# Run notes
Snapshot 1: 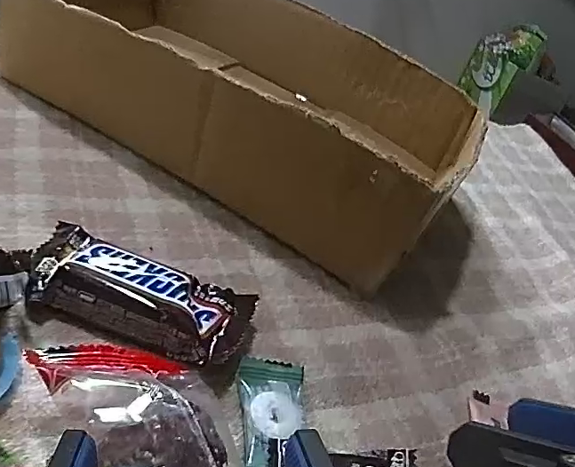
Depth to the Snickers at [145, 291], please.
Approximately 17.5 cm.

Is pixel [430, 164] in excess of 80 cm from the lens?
No.

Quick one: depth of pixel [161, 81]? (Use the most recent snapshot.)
Approximately 23.1 cm.

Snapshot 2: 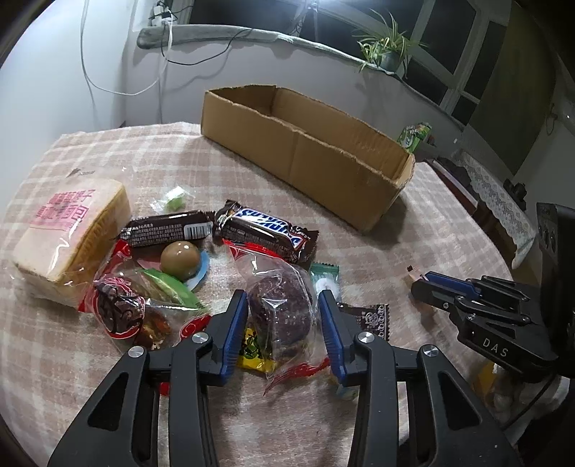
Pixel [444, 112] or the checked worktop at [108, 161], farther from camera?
Pixel [444, 112].

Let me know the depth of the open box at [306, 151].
Approximately 19.2 cm.

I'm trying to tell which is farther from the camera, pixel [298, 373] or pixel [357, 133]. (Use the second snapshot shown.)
Pixel [357, 133].

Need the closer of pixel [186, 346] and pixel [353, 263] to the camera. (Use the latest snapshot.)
Pixel [186, 346].

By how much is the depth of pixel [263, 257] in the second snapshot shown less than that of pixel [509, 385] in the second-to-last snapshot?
11.0 cm.

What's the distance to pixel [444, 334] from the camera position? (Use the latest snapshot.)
Approximately 15.2 cm.

